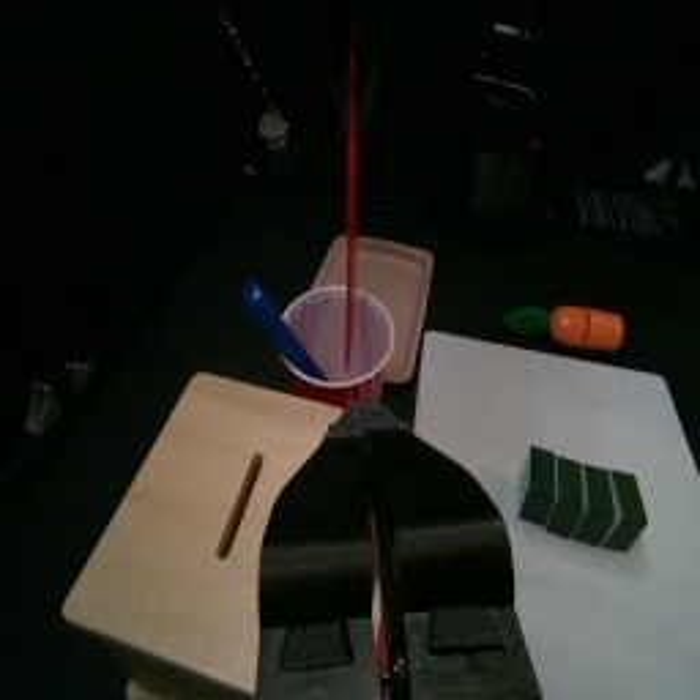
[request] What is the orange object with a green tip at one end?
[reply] It is a toy carrot.
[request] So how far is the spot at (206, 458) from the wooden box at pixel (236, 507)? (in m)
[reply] 0.038
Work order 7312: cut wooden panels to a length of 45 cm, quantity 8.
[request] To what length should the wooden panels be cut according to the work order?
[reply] The panels should be cut to a length of 45 cm.
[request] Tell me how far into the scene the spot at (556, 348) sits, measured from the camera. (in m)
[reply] 0.489
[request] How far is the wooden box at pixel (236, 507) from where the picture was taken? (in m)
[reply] 0.245
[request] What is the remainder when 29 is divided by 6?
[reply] The remainder is 5.
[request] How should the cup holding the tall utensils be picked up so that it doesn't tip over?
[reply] Grip its sides gently, keeping it upright.
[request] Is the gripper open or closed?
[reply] The gripper is closed.
